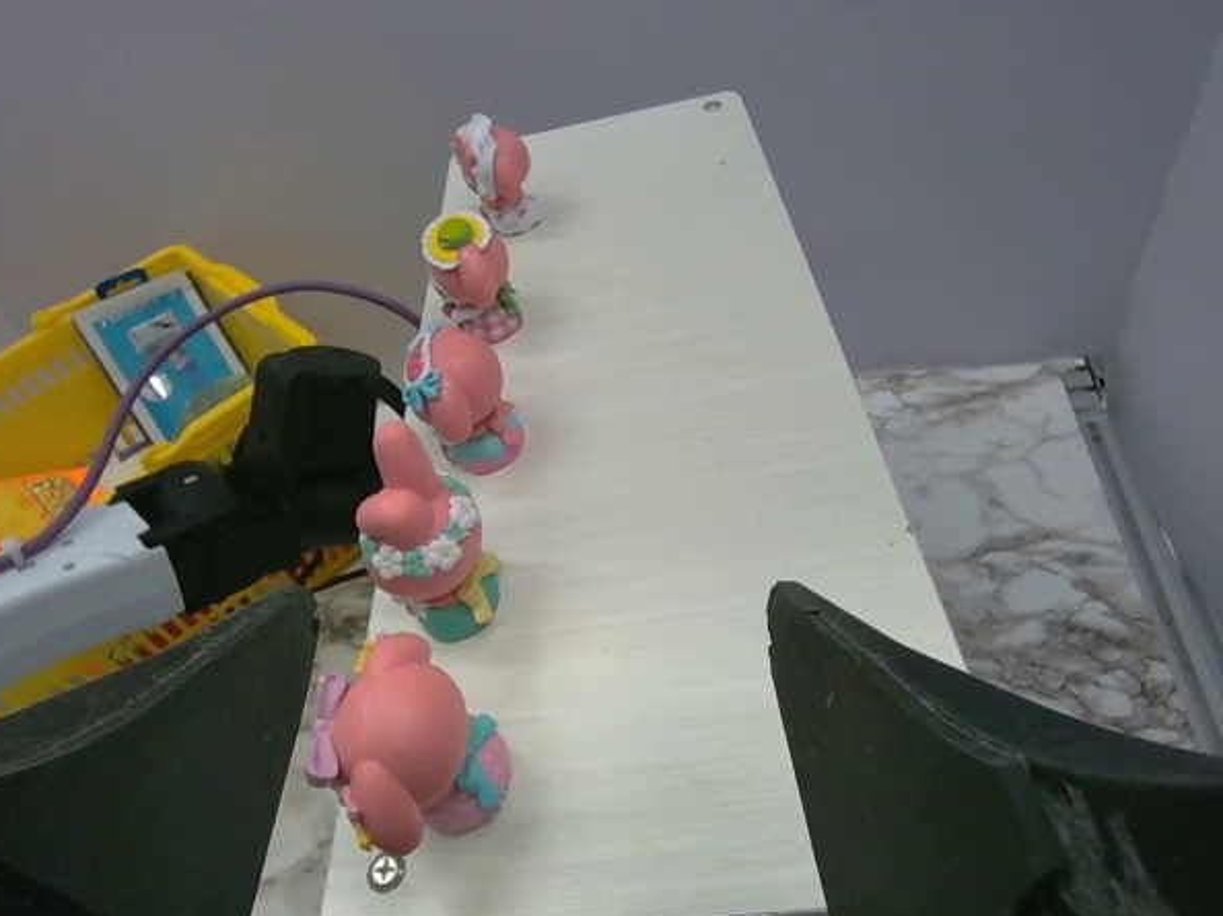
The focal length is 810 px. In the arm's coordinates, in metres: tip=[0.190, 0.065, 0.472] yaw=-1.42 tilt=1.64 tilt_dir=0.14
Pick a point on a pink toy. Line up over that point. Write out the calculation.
Pink toy: pixel (410, 762)
Where the gripper would land: (635, 838)
Offset right in the image ≈ -0.051 m
Offset up in the image ≈ 0.006 m
Image right, in the arm's axes = (cos(yaw), sin(yaw)) = (cos(-1.42), sin(-1.42)) = (0.150, -0.989)
Image up, in the arm's axes = (-sin(yaw), cos(yaw)) = (0.989, 0.150)
Move = offset right × image right + offset up × image up = -0.051 × (0.150, -0.989) + 0.006 × (0.989, 0.150) = (-0.002, 0.051) m
Target = tip + move = (0.190, 0.065) + (-0.002, 0.051) = (0.188, 0.116) m
Distance to move = √((-0.002)² + 0.051²) = 0.051 m
Lined up already (within 0.02 m)? 0.051 ≥ 0.02, so no
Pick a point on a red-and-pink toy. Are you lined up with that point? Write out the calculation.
Red-and-pink toy: pixel (493, 155)
Where the gripper would land: (635, 838)
Offset right in the image ≈ -0.046 m
Offset up in the image ≈ 0.341 m
Image right, in the arm's axes = (cos(yaw), sin(yaw)) = (cos(-1.42), sin(-1.42)) = (0.150, -0.989)
Image up, in the arm's axes = (-sin(yaw), cos(yaw)) = (0.989, 0.150)
Move = offset right × image right + offset up × image up = -0.046 × (0.150, -0.989) + 0.341 × (0.989, 0.150) = (0.330, 0.097) m
Target = tip + move = (0.190, 0.065) + (0.330, 0.097) = (0.520, 0.162) m
Distance to move = √(0.330² + 0.097²) = 0.344 m
Lined up (within 0.02 m)? 0.344 ≥ 0.02, so no
